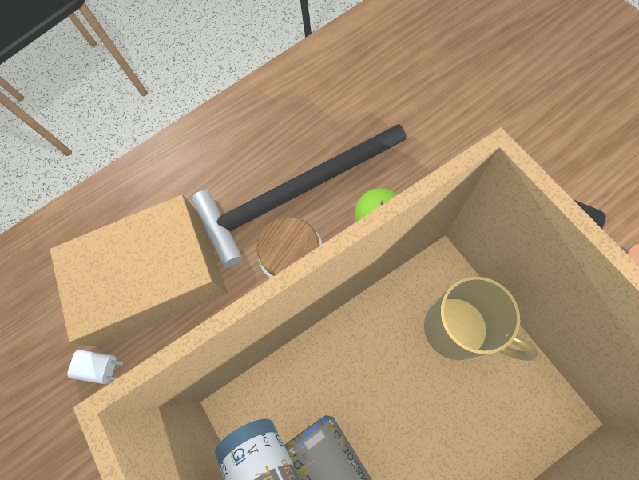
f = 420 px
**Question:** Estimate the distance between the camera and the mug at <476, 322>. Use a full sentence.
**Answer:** The distance from the camera to the mug at <476, 322> is 0.510m.

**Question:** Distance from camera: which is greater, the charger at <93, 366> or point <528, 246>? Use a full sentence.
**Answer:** From the camera's viewpoint, the farther of the charger at <93, 366> and point <528, 246> is the charger at <93, 366>.

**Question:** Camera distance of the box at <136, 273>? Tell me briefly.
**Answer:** From the lens, the box at <136, 273> is about 0.499m away.

